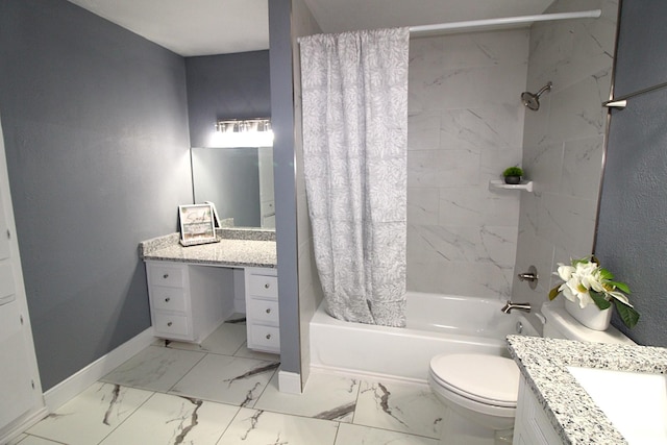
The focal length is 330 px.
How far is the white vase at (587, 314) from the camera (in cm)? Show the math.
Edge pixels: (564, 307), (611, 317)
True size ≈ 18.6 cm
Size in the image = √((611 − 564)² + (317 − 307)²) = 48 px
Distance from the camera = focal length × true size / size in the image = 330 × 18.6 / 48 = 127.9 cm
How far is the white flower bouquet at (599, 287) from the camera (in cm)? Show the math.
Edge pixels: (549, 290), (638, 321)
True size ≈ 36.0 cm
Size in the image = √((638 − 549)² + (321 − 290)²) = 94 px
Distance from the camera = focal length × true size / size in the image = 330 × 36.0 / 94 = 126.4 cm
